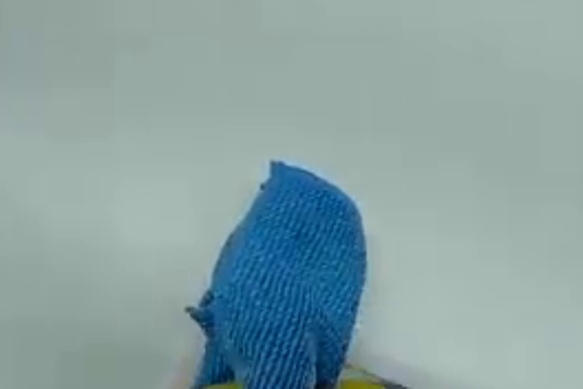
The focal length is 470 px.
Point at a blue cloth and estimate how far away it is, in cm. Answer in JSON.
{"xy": [277, 314], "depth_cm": 10.6}
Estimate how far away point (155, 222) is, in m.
0.164
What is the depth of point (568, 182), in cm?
14.0
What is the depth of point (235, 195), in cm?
16.2
